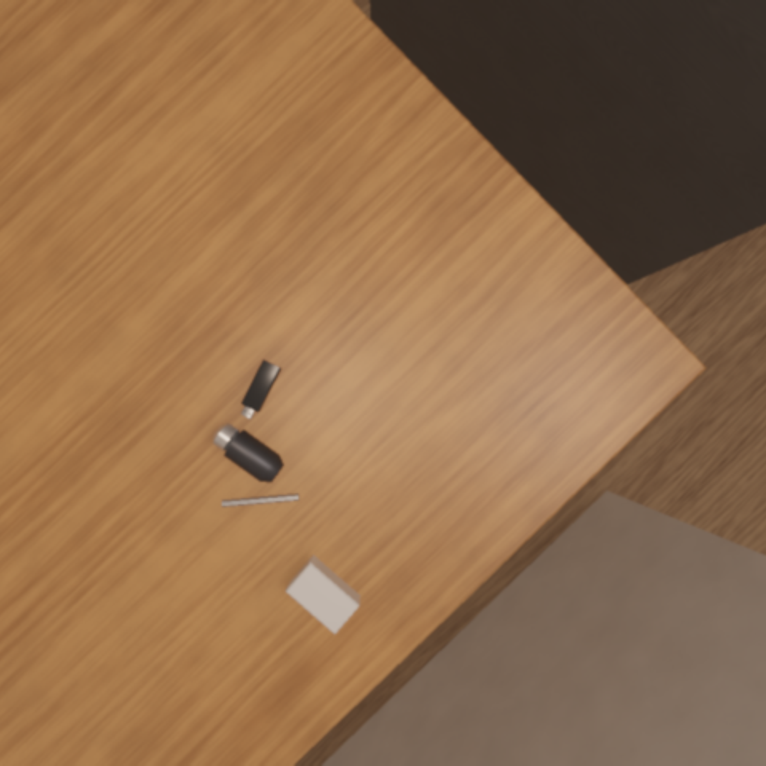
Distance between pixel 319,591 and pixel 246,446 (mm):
113mm
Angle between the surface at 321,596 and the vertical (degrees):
90°
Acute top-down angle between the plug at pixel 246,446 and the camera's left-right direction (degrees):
35°
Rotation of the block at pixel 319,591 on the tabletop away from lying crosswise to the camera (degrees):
41°
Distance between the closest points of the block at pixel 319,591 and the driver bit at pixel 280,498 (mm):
41mm
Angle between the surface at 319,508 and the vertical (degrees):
90°
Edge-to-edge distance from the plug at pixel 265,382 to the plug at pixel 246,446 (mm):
9mm
